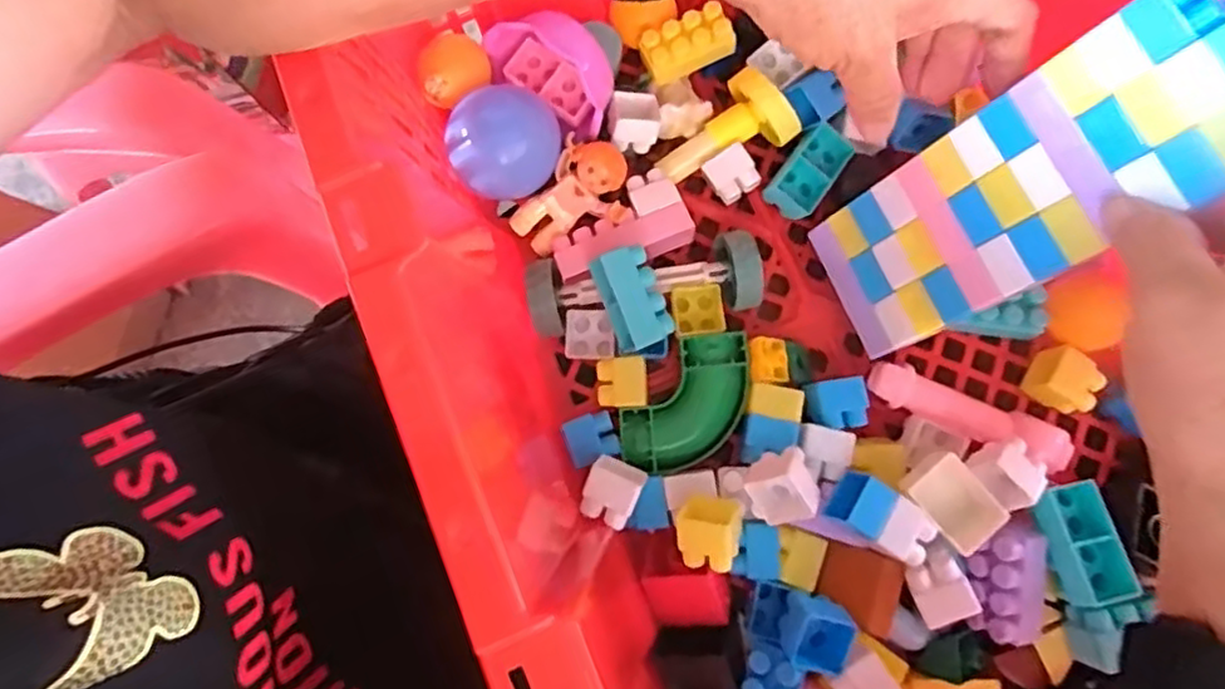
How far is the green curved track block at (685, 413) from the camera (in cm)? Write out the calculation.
Opposite edges: (741, 332), (630, 464)
True size ≈ 8.3 cm
Apparent size = √((741 - 630)² + (464 - 332)²) = 172 px
Focal length ≈ 750 px
Distance from the camera = focal length · true size / apparent size = 750 · 8.3 / 172 = 36.2 cm
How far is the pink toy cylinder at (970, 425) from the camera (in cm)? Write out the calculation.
Opposite edges: (869, 374), (1072, 457)
True size ≈ 10.3 cm
Apparent size = √((1072 - 869)² + (457 - 374)²) = 219 px
Distance from the camera = focal length · true size / apparent size = 750 · 10.3 / 219 = 35.3 cm
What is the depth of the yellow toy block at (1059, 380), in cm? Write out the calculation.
Opposite edges: (1029, 364), (1098, 401)
True size ≈ 3.7 cm
Apparent size = √((1098 - 1029)² + (401 - 364)²) = 78 px
Distance from the camera = focal length · true size / apparent size = 750 · 3.7 / 78 = 35.6 cm
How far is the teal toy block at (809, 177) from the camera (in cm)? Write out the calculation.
Opposite edges: (840, 131), (779, 213)
True size ≈ 5.4 cm
Apparent size = √((840 - 779)² + (213 - 131)²) = 102 px
Distance from the camera = focal length · true size / apparent size = 750 · 5.4 / 102 = 39.7 cm
